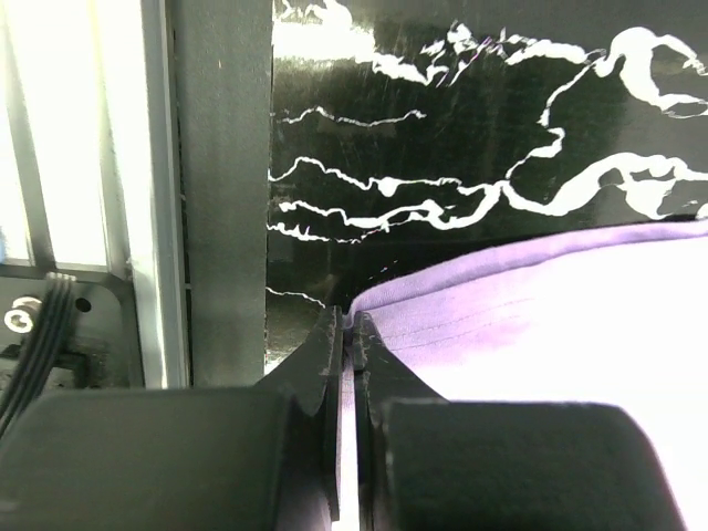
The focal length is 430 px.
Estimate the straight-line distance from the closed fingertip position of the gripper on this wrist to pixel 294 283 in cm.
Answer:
3.5

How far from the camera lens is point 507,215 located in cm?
16.4

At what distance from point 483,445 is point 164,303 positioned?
0.17 meters

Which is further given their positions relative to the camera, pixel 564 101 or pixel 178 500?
pixel 564 101

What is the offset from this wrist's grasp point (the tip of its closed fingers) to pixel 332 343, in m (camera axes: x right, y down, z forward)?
(-0.004, 0.000, -0.038)

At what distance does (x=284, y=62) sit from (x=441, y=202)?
2.90 inches

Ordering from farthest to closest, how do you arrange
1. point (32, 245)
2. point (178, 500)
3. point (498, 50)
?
point (32, 245) > point (498, 50) > point (178, 500)

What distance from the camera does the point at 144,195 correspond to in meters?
0.16

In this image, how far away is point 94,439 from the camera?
3.2 cm

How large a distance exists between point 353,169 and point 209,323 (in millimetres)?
88

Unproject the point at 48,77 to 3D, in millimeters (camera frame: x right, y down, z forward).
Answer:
(-103, -64, 143)

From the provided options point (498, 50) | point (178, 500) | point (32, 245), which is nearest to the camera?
point (178, 500)

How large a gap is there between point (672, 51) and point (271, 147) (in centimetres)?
14.0

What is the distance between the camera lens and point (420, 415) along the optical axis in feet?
0.11

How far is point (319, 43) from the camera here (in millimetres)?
141

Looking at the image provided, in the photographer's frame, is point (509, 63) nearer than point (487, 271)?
Yes

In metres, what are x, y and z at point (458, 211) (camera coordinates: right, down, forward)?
(0.039, -0.022, 0.163)

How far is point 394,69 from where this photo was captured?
5.69 inches

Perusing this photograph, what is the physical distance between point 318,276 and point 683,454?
0.19 meters

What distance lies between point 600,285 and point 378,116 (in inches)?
4.32

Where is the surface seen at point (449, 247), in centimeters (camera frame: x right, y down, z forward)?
(3.7, -0.9, 16.8)

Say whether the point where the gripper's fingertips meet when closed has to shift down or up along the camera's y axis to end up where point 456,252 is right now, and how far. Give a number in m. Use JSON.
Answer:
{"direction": "up", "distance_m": 0.026}

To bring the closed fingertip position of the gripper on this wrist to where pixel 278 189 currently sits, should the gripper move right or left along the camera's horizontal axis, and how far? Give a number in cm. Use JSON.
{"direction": "left", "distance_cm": 2.7}

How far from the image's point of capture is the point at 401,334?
0.588 ft

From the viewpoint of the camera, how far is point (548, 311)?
0.17m

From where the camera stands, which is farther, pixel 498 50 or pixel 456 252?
pixel 456 252

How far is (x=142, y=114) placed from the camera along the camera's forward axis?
148 mm
